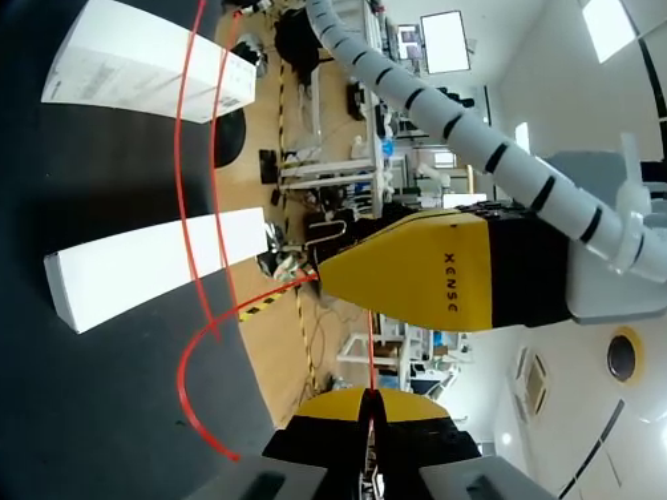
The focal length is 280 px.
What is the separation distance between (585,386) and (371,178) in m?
2.65

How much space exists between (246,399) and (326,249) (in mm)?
1157

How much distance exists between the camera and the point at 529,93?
2.85 m

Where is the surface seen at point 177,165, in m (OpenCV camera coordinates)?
(-0.157, -0.084, 0.240)

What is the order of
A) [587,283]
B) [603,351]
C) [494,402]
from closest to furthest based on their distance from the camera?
[587,283] < [603,351] < [494,402]

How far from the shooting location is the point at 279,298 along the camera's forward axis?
1.96 m

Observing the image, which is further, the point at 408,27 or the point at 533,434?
the point at 533,434

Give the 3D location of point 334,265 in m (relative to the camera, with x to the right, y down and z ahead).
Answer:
(0.000, 0.004, 0.079)

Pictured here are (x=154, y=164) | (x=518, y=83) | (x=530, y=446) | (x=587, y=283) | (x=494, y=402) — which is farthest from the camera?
(x=494, y=402)

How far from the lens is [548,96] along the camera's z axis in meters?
2.31

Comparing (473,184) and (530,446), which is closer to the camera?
(530,446)

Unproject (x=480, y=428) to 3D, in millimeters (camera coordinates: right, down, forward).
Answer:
(2937, 3720, 4351)

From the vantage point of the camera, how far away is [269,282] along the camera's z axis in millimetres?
1858

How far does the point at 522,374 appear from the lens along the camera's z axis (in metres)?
3.26

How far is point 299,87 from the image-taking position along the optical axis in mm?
2160

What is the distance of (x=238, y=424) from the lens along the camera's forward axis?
422mm

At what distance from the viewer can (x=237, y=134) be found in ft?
3.06

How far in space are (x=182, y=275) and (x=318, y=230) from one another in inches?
54.15

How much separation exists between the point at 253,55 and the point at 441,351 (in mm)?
4790

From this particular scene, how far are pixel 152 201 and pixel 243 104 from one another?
178 millimetres

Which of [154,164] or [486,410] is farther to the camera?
[486,410]

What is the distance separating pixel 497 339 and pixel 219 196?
4.61m

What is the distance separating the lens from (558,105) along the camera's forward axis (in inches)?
82.71
